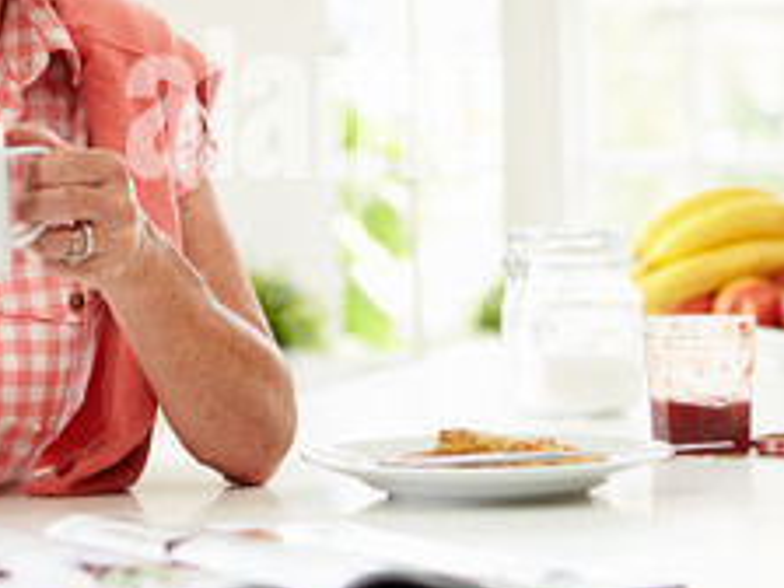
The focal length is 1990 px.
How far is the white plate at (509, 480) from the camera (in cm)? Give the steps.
Edges: (304, 455), (671, 455)
True size ~ 24.9 cm
Size in pixels = 671 - 304 = 367 px
Distance from the camera = focal length * true size / size in pixels = 1990 * 24.9 / 367 = 135.0 cm
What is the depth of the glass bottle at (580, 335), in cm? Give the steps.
Edges: (571, 229), (572, 419)
True size ~ 18.5 cm
Size in pixels = sqrt((572 - 571)**2 + (419 - 229)**2) = 190 px
Distance from the camera = focal length * true size / size in pixels = 1990 * 18.5 / 190 = 193.8 cm
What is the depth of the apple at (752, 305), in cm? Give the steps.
Edges: (712, 303), (781, 303)
True size ~ 8.4 cm
Size in pixels = 781 - 712 = 69 px
Distance from the camera = focal length * true size / size in pixels = 1990 * 8.4 / 69 = 242.3 cm
